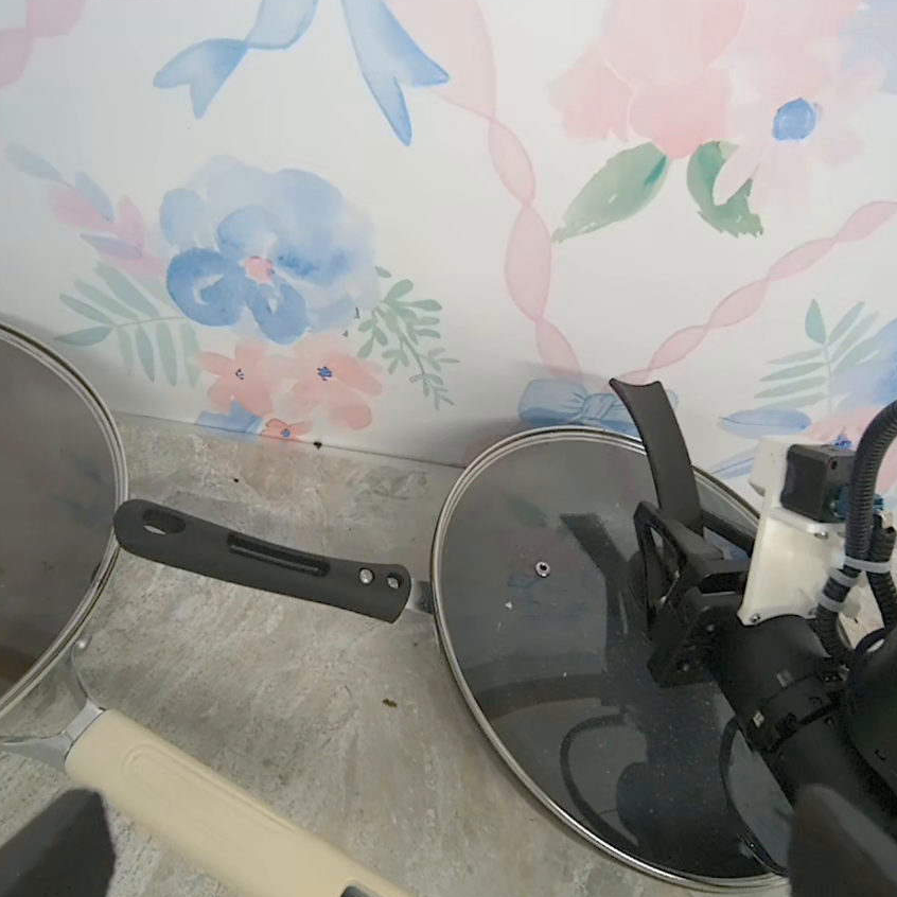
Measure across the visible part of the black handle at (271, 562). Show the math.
Real span ≈ 16.4 cm
Edge pixels: (115, 522), (409, 598)
Span in the image = √((409 - 115)² + (598 - 522)²) = 304 px
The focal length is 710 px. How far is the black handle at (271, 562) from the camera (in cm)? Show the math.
Depth = focal length × real span / span in the image = 710 × 16.4 / 304 = 38.3 cm
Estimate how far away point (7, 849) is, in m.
0.08
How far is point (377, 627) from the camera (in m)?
0.51
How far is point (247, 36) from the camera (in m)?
0.42
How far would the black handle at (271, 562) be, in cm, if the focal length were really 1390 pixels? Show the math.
Depth = focal length × real span / span in the image = 1390 × 16.4 / 304 = 75.0 cm
